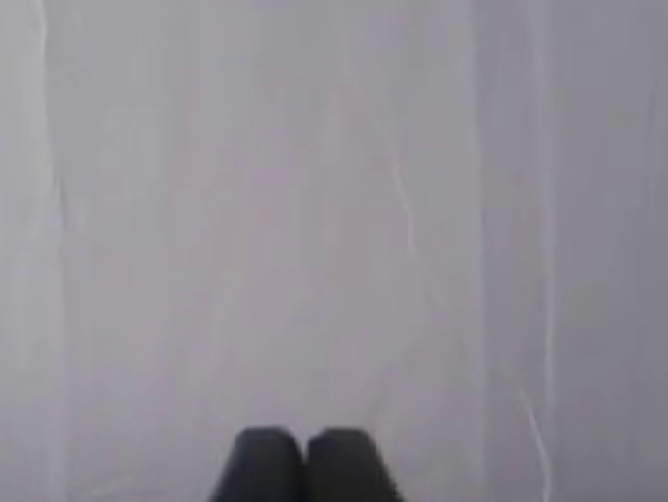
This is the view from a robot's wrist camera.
Q1. distance camera point (347, 293)
A1. Approx. 0.759 m.

Q2. Depth of point (436, 154) from the viewer?
A2. Approx. 0.740 m.

Q3. Judge whether point (124, 367) lies more than 2 m away from the camera. Write 1 for yes and 0 for no.
A3. 0

